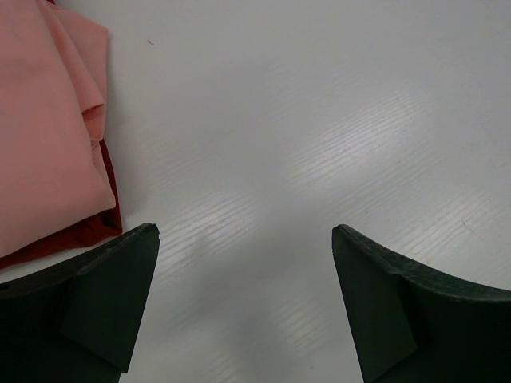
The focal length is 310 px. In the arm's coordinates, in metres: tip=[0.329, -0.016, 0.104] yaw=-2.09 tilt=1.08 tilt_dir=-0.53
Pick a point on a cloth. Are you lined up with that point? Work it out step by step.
Cloth: pixel (56, 185)
Spot straight below the gripper: (248, 239)
Offset right in the image ≈ -0.113 m
Offset up in the image ≈ 0.030 m
Image right, in the arm's axes = (cos(yaw), sin(yaw)) = (cos(-2.09), sin(-2.09)) = (-0.496, -0.868)
Image up, in the arm's axes = (-sin(yaw), cos(yaw)) = (0.868, -0.496)
Move = offset right * image right + offset up * image up = -0.113 * (-0.496, -0.868) + 0.030 * (0.868, -0.496) = (0.082, 0.083) m
Target = tip + move = (0.329, -0.016) + (0.082, 0.083) = (0.411, 0.067) m
Distance to move = sqrt(0.082^2 + 0.083^2) = 0.117 m
Lined up (within 0.02 m)? 0.117 >= 0.02, so no
